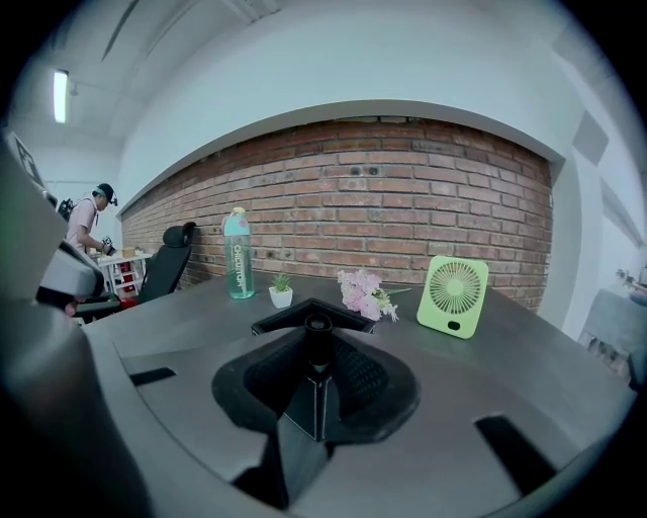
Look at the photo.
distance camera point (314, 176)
~23.8 inches
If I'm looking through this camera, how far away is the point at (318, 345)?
~4.0 inches
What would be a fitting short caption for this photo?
Gripper facing items on a table
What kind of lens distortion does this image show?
Fisheye distortion with dark corners
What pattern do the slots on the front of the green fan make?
The slots radiate outward from the centre in a circle.
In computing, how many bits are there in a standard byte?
A standard byte has eight bits.
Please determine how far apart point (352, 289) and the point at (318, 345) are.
~11.4 inches
